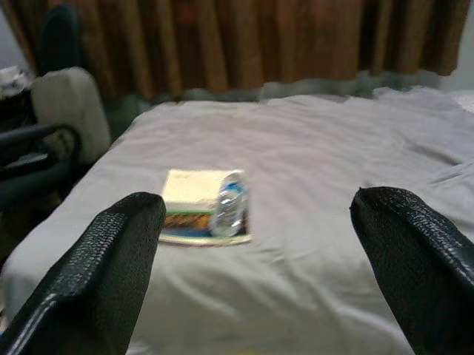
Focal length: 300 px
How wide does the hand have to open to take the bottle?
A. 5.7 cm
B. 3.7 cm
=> A
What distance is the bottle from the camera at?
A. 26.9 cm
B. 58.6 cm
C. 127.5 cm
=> B
